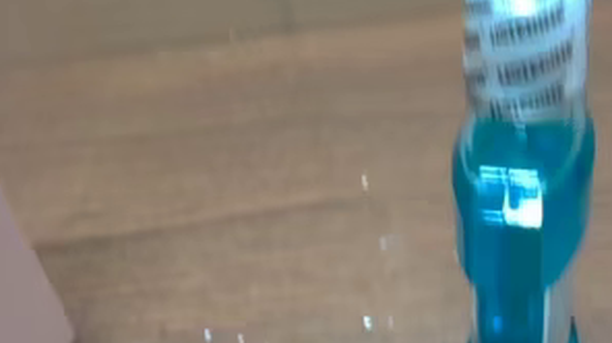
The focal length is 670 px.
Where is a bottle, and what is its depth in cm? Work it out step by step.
Pixel: (524, 151)
Opposite edges: (457, 227), (586, 227)
Size in the image = 586 − 457 = 129 px
Actual size ≈ 3.6 cm
Distance = focal length × actual size ÷ size in the image = 670 × 3.6 ÷ 129 = 18.7 cm
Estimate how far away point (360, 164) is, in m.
0.42
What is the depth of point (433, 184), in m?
0.39
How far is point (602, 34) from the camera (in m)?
0.52
